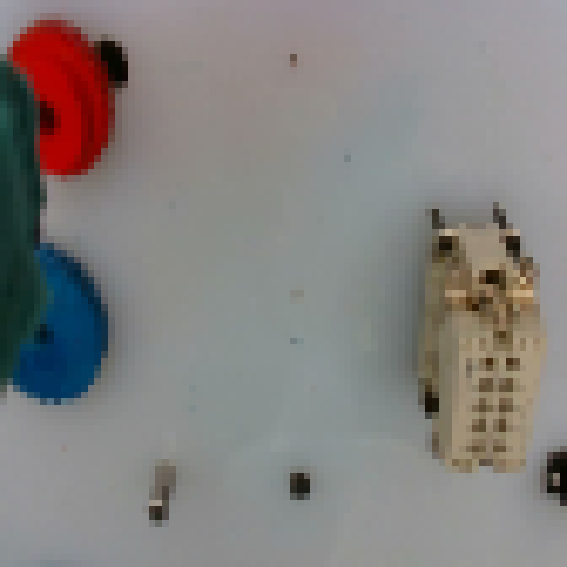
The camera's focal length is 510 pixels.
Find the distance between the blue gear seen at (64, 320) and the camera.
=> Around 0.298 m.
Find the distance between the surface at (280, 300) and the camera.
=> Around 0.286 m.
Find the distance between the surface at (151, 313) and the camera.
=> Around 0.300 m.
